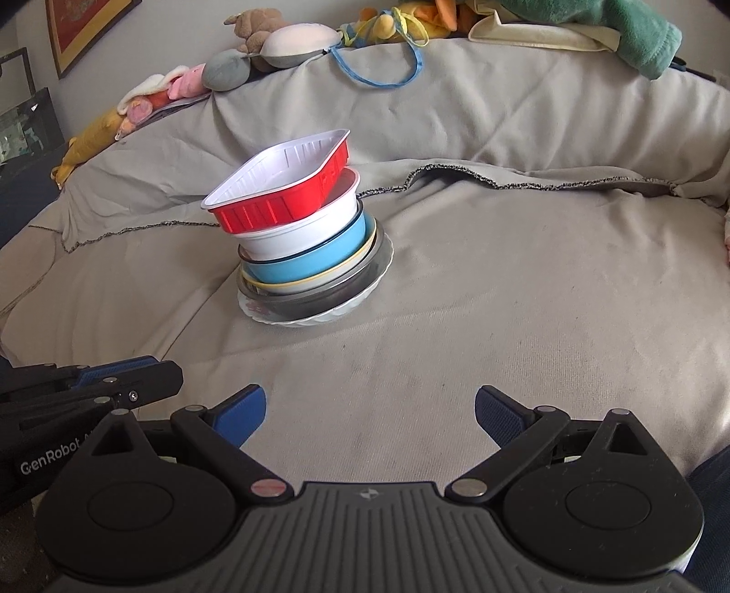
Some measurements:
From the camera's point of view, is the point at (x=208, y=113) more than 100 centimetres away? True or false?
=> false
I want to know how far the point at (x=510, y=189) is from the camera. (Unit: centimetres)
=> 50.6 centimetres
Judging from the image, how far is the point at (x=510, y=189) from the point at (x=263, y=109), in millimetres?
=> 514 millimetres
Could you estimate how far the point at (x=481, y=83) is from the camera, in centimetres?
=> 48.9 centimetres
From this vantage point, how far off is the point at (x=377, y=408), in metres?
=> 0.278 metres
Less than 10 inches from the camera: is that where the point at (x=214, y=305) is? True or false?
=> false
